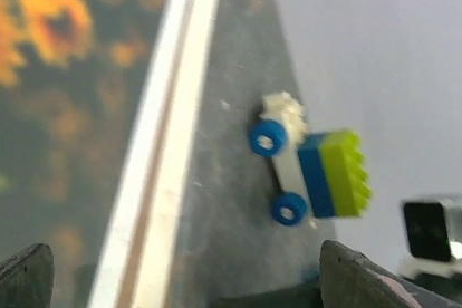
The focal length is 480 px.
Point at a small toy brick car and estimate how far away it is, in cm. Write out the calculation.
Pixel: (316, 159)
Edge pixels: (295, 100), (321, 217)
Span in the image = sqrt((321 - 295)**2 + (217 - 100)**2) = 120 px
True span ~ 9.7 cm
Depth = focal length * true span / span in the image = 480 * 9.7 / 120 = 38.8 cm
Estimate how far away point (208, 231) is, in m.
0.317
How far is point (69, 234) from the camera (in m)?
0.217
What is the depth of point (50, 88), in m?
0.214
